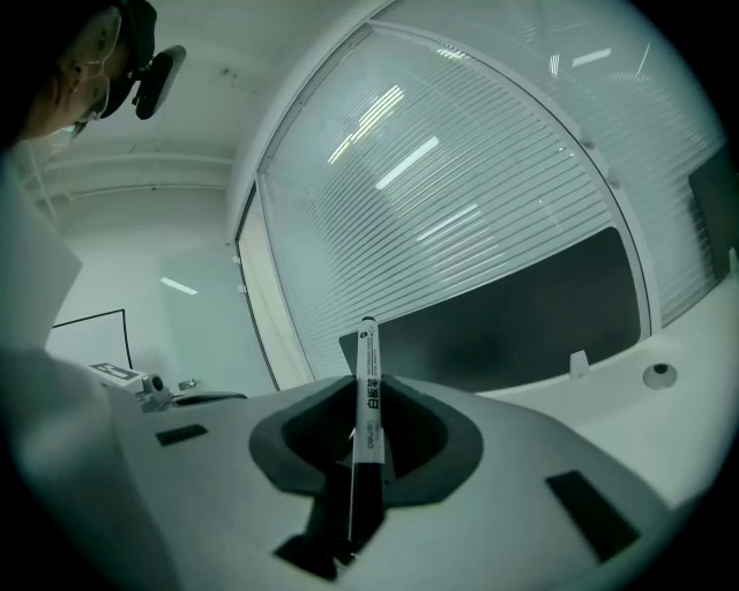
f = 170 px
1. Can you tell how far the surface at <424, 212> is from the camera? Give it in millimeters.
~408 millimeters.
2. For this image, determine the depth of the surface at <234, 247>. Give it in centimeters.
~159.8 centimeters.
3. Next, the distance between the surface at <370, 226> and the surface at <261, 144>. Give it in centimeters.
~131.3 centimeters.
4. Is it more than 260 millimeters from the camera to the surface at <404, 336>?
Yep.
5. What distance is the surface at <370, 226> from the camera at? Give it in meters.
~0.521 meters.
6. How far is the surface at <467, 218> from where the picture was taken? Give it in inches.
~13.6 inches.
